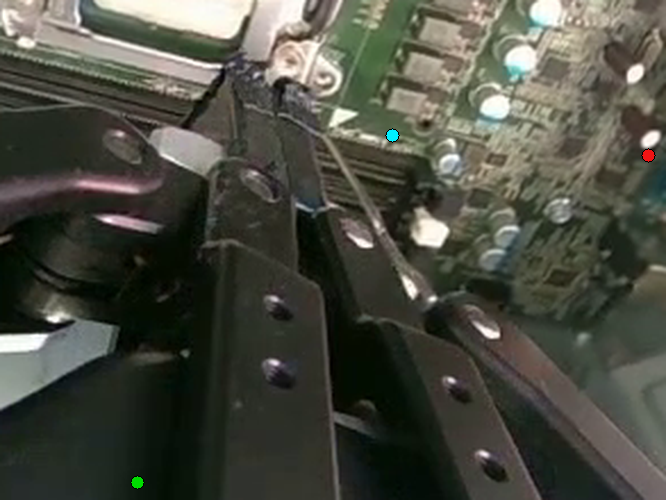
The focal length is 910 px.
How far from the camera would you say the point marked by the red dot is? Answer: The camera is 10.7 inches from the point marked by the red dot.
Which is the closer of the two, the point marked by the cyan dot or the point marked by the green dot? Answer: The point marked by the green dot is nearer.
